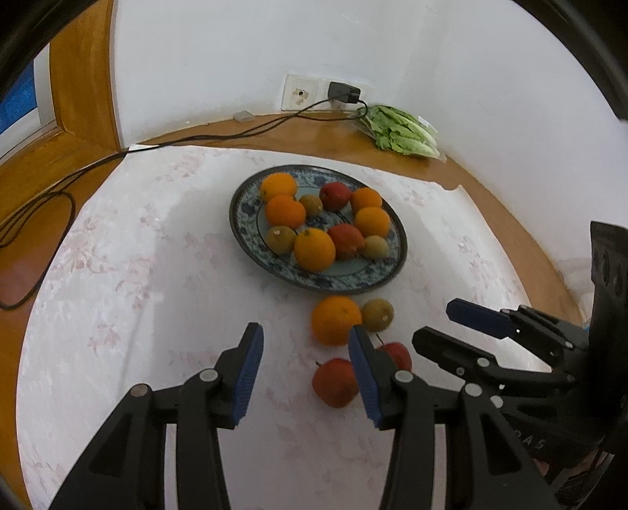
(1) So how far away from us is the pale floral cloth in this picture in cm? Digits only.
Solution: 16.1
(2) Can you estimate how wide the red apple at (334,195) actually is in cm? Digits only.
Solution: 3.1
(3) what depth is the red apple at (334,195) at
(in cm) Digits only.
Solution: 23.4
